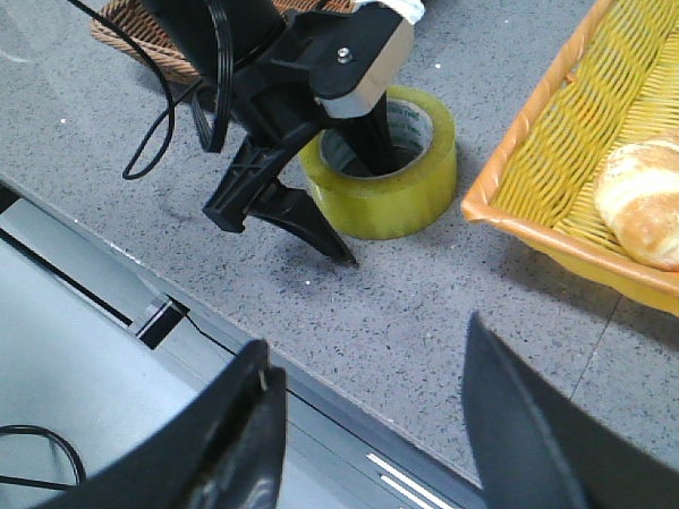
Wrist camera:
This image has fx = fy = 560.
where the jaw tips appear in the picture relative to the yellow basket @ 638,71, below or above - Below
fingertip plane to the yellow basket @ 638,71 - 34.0 cm
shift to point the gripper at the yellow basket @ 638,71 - 20.5 cm right / 2.9 cm up
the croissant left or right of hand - Right
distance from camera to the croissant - 30.6 cm
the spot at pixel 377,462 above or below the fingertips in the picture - Below
